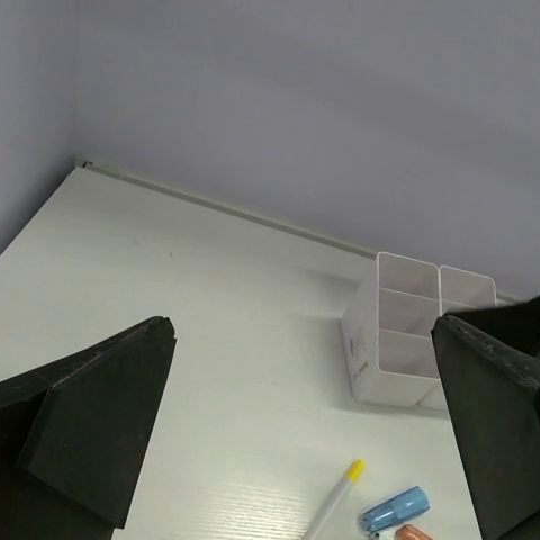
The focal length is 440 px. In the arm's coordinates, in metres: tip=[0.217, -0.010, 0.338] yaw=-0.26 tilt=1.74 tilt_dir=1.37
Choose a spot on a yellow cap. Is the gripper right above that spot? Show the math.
Yellow cap: at (354, 471)
Where the gripper would land: below the picture
Offset right in the picture ≈ 0.175 m
Offset up in the picture ≈ 0.126 m
Picture right, in the arm's axes = (cos(yaw), sin(yaw)) = (cos(-0.26), sin(-0.26)) = (0.966, -0.257)
Picture up, in the arm's axes = (-sin(yaw), cos(yaw)) = (0.257, 0.966)
Move = offset right * picture right + offset up * picture up = 0.175 * (0.966, -0.257) + 0.126 * (0.257, 0.966) = (0.201, 0.077) m
Target = tip + move = (0.217, -0.010) + (0.201, 0.077) = (0.418, 0.067) m
Length of the move = sqrt(0.201^2 + 0.077^2) = 0.215 m
Lined up (within 0.02 m)? 0.215 >= 0.02, so no
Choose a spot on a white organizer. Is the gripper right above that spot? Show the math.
White organizer: at (410, 377)
Where the gripper would land: below the picture
Offset right in the picture ≈ 0.225 m
Offset up in the picture ≈ 0.220 m
Picture right, in the arm's axes = (cos(yaw), sin(yaw)) = (cos(-0.26), sin(-0.26)) = (0.966, -0.257)
Picture up, in the arm's axes = (-sin(yaw), cos(yaw)) = (0.257, 0.966)
Move = offset right * picture right + offset up * picture up = 0.225 * (0.966, -0.257) + 0.220 * (0.257, 0.966) = (0.274, 0.155) m
Target = tip + move = (0.217, -0.010) + (0.274, 0.155) = (0.491, 0.145) m
Length of the move = sqrt(0.274^2 + 0.155^2) = 0.315 m
Lined up (within 0.02 m)? 0.315 >= 0.02, so no
